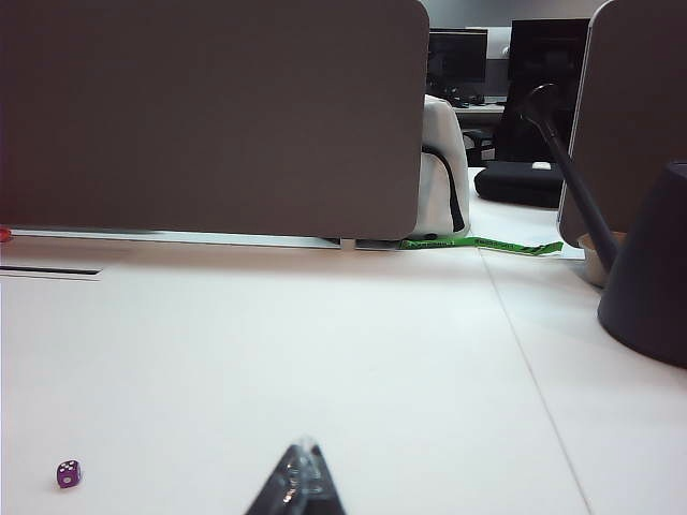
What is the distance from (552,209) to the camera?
976 mm

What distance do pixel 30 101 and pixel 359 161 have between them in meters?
0.47

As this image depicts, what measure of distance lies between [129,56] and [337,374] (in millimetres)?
514

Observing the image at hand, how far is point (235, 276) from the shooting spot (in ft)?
2.12

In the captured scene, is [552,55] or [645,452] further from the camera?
[552,55]

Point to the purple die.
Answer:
(69,474)

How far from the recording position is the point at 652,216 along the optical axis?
1.549 ft

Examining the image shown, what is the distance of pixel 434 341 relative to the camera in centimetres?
49.6

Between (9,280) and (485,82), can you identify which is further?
(485,82)

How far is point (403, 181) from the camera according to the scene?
0.69m

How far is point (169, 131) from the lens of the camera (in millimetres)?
687

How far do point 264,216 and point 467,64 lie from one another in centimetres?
332.4

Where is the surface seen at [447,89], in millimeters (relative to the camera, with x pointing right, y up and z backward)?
(728, 1245, -3659)

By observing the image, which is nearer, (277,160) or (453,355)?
(453,355)

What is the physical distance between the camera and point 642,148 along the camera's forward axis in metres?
0.64

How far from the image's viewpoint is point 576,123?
2.120 feet

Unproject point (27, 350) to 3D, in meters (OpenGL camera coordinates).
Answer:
(-0.311, -0.091, -0.473)

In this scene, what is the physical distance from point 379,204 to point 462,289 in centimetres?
17.5
